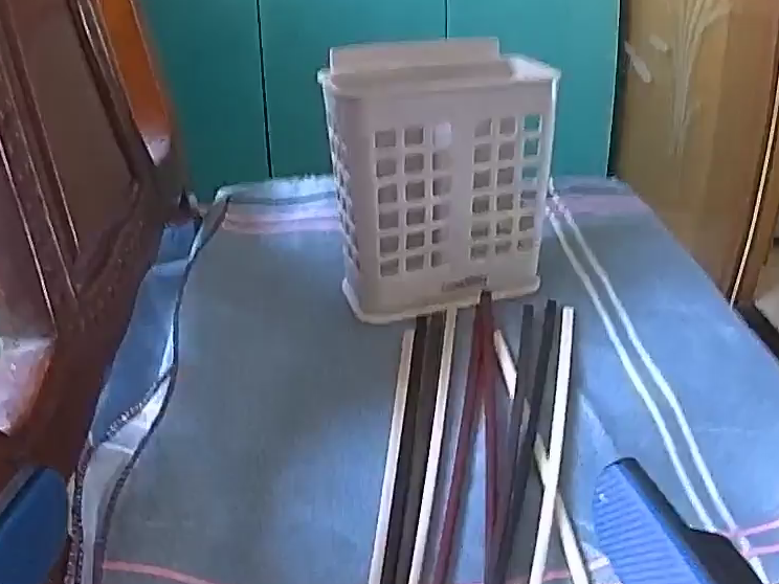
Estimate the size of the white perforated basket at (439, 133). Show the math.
Actual size ≈ 16.8 cm
Edges: (434, 42), (465, 303)
Size in pixels = sqrt((465 - 434)^2 + (303 - 42)^2) = 263 px
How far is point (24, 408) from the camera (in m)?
0.21
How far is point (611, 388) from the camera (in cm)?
32.4
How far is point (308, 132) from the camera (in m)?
1.47
